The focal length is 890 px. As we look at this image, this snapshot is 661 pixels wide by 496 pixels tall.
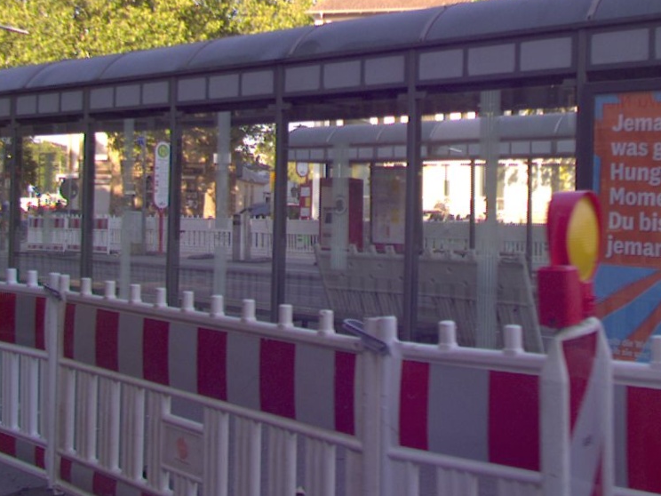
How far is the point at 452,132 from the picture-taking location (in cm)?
1653

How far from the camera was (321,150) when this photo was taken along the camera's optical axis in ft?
60.9

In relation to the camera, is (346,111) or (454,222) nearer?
(346,111)

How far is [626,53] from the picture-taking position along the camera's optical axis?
538 cm

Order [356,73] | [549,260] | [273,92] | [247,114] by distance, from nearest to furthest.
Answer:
1. [356,73]
2. [273,92]
3. [247,114]
4. [549,260]

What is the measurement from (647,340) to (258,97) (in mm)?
5712

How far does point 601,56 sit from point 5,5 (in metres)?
53.0

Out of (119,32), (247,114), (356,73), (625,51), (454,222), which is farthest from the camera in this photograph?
(119,32)

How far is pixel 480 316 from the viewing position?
22.0 ft

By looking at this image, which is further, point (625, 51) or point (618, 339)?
point (618, 339)

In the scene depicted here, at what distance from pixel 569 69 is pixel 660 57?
592 mm

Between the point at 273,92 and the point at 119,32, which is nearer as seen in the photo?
the point at 273,92

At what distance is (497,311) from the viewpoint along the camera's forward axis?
6.17 m

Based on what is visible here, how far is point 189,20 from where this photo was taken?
55.3 metres

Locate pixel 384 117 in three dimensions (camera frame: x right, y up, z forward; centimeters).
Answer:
(54, 126, 873)

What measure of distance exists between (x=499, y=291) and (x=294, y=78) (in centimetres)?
247

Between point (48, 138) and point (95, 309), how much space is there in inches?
149

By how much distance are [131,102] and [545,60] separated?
4.49m

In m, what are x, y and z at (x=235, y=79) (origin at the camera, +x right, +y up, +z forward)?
(-0.81, 1.43, 7.72)

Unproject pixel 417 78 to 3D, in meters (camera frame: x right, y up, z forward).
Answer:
(0.65, 1.22, 6.47)

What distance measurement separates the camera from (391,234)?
63.1 feet

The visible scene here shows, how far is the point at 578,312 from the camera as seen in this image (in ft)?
18.5

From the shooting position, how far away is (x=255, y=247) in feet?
73.8
